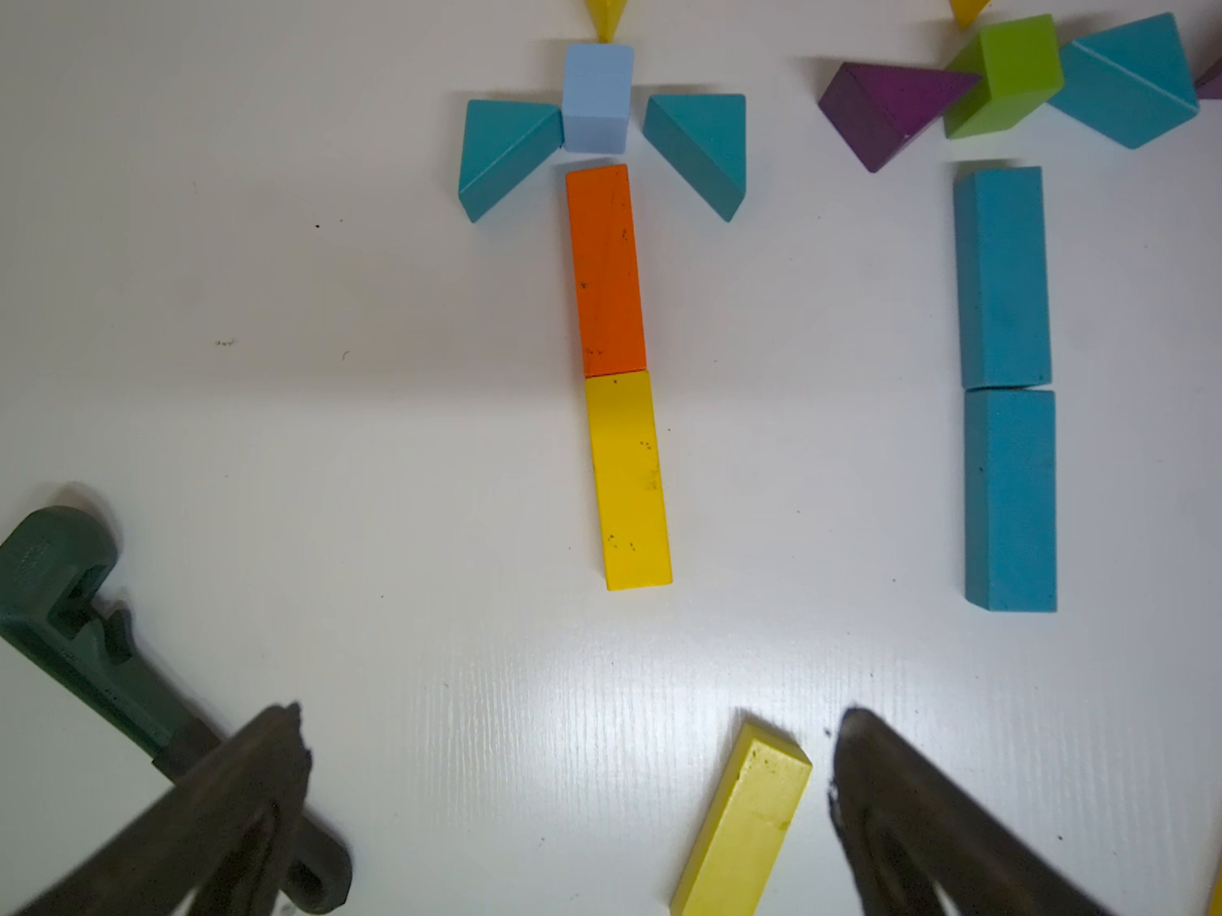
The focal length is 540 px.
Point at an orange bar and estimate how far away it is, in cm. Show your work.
Pixel: (604, 269)
Opposite edges: (596, 168), (616, 372)
Size in pixels = √((616 - 596)² + (372 - 168)²) = 205 px
True size ≈ 8.8 cm
Depth = focal length · true size / size in pixels = 540 · 8.8 / 205 = 23.2 cm
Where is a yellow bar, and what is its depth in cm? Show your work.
Pixel: (628, 479)
Opposite edges: (595, 484), (661, 477)
Size in pixels = √((661 - 595)² + (484 - 477)²) = 66 px
True size ≈ 3.0 cm
Depth = focal length · true size / size in pixels = 540 · 3.0 / 66 = 24.5 cm
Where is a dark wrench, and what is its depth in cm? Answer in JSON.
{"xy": [62, 618], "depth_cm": 25.2}
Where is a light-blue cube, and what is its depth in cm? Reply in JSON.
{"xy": [598, 97], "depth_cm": 23.3}
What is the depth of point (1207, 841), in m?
0.237
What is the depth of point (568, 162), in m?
0.263
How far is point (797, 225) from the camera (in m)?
0.256
